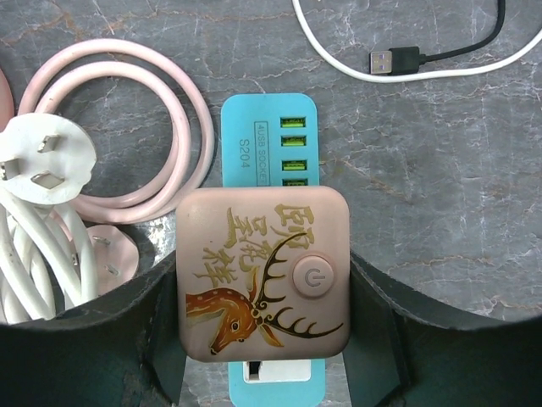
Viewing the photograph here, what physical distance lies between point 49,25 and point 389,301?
234mm

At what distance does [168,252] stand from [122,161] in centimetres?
6.0

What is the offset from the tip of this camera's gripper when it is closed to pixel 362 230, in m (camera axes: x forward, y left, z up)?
(0.049, -0.058, 0.005)

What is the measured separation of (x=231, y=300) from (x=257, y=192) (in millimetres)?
35

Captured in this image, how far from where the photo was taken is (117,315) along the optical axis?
0.072 metres

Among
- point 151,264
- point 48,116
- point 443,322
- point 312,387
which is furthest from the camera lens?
point 151,264

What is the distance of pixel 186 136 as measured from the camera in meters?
0.173

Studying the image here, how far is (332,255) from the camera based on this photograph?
0.105m

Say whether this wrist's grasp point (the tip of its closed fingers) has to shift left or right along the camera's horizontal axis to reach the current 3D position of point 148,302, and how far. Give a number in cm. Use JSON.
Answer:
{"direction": "left", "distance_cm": 2.9}

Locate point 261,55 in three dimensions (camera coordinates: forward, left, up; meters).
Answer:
(0.198, 0.005, 0.089)

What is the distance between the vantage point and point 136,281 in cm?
10.0

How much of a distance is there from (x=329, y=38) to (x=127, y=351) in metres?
0.196

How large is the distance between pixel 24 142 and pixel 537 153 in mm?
270

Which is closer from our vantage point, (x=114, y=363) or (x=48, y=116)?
(x=114, y=363)

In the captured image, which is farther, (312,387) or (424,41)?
(424,41)

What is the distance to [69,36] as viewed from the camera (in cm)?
19.4

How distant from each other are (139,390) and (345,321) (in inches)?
2.46

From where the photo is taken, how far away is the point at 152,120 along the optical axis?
0.639 feet

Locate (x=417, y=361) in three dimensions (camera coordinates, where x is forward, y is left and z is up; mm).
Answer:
(63, -28, -30)

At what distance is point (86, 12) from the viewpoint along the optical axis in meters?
0.195

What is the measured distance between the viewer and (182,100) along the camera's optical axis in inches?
7.69

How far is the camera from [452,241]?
7.84 inches

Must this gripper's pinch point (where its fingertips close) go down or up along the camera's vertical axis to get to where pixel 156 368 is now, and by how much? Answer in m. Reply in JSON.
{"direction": "down", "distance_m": 0.023}

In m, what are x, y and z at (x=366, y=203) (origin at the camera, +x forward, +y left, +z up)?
(0.198, -0.058, 0.000)

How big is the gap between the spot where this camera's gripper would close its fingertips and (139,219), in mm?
75

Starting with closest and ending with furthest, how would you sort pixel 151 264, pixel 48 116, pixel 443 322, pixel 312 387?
pixel 443 322, pixel 48 116, pixel 312 387, pixel 151 264
